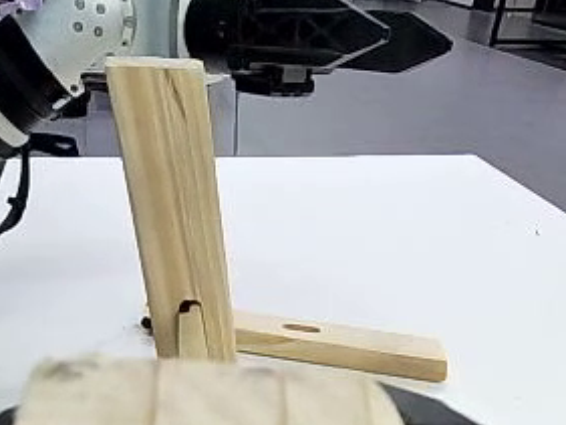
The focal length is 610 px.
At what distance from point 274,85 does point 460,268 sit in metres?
0.30

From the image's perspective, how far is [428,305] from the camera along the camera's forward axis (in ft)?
1.73

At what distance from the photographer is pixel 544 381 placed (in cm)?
43.9

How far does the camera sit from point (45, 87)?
1.283 feet

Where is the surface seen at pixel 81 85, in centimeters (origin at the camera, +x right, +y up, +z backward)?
(-12.8, 7.9, -40.5)

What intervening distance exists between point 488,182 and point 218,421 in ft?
2.56

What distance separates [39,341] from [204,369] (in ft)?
1.38

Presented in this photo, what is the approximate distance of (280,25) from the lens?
1.195ft

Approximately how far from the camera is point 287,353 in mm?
449

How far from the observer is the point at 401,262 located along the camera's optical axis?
598 mm

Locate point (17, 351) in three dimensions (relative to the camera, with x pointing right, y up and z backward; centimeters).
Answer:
(-19.9, -10.2, -43.4)

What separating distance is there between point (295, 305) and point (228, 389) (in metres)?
0.45

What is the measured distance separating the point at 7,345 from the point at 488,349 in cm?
36.9

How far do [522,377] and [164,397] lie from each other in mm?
430

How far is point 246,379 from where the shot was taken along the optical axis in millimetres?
71

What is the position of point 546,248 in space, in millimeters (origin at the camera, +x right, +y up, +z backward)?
(264, -39, -640)

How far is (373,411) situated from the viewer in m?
0.07

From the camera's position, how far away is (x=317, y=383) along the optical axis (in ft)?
0.24
